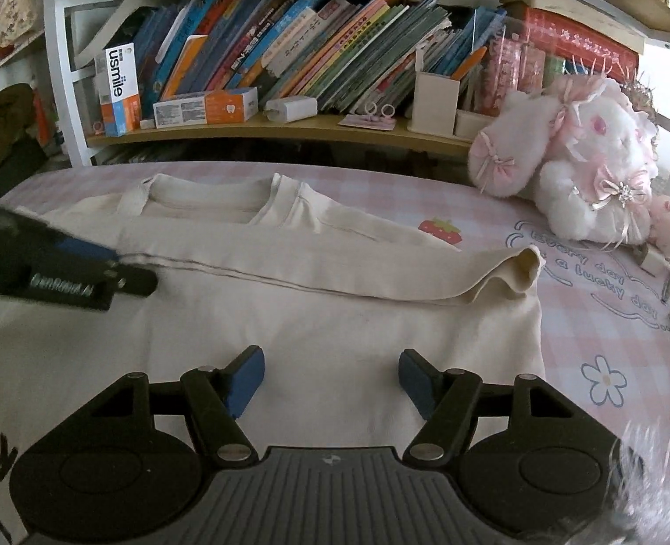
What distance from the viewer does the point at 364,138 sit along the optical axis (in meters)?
0.358

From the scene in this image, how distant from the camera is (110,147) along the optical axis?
1.459 ft

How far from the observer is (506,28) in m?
0.277

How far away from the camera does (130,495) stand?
0.122ft

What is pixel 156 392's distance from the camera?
0.077 meters

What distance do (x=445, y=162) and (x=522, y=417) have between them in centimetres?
43.0

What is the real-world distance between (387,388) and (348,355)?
1.06 inches

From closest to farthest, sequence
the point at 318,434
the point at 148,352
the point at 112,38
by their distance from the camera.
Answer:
the point at 318,434, the point at 148,352, the point at 112,38

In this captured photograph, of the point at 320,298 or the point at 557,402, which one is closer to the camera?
the point at 557,402

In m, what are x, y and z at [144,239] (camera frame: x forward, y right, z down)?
(0.212, -0.140, -0.025)

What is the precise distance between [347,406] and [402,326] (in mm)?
55

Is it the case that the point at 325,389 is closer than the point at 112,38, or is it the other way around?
the point at 325,389

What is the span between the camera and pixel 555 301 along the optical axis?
20.6 cm

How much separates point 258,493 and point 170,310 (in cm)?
16.2

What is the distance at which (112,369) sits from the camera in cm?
14.7

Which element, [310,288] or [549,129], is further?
[549,129]

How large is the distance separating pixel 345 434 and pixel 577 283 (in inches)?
8.98

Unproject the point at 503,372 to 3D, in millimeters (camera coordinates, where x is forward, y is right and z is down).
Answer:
(151, 89, 52)

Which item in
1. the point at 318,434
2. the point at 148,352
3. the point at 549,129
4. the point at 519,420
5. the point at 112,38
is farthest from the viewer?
the point at 112,38

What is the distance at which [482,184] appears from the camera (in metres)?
0.323

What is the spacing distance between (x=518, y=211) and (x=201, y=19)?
1.585 feet

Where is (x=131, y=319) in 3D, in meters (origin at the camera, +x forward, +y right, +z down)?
(0.176, -0.127, 0.029)

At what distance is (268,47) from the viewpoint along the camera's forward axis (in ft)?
1.174
